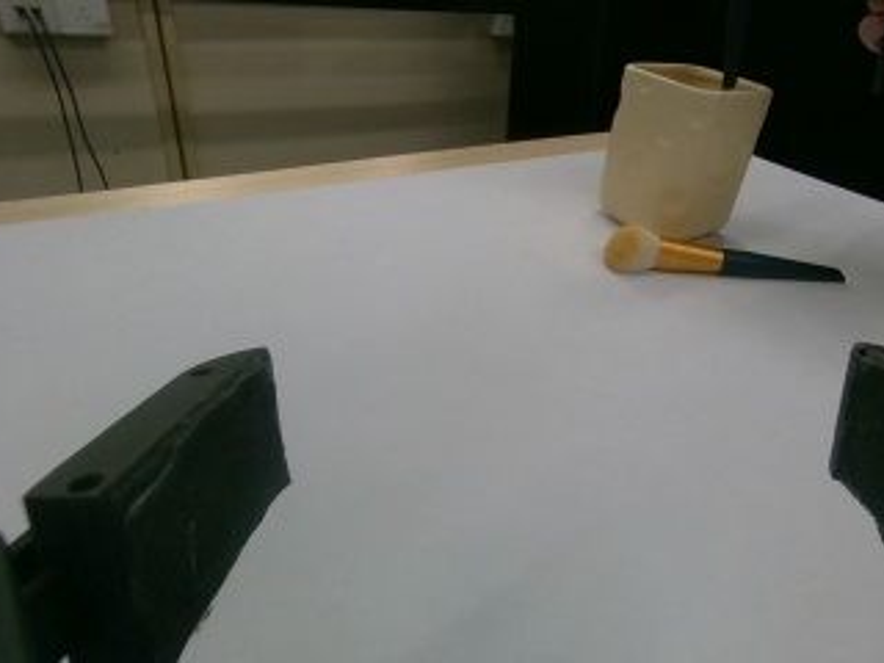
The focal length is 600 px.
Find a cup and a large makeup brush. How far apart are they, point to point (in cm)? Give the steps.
Cup: at (686, 125), depth ≈ 37.9 cm
Large makeup brush: at (636, 252), depth ≈ 37.8 cm
Gap in the image plane ≈ 8.7 cm
Depth gap = 37.9 - 37.8 = 0.1 cm
Straight-line distance = √(gap in the image plane² + depth gap²) = √(8.7² + 0.1²) = 8.7 cm
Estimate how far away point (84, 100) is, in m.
1.194
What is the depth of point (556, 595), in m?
0.190
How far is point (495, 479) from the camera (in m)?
0.227
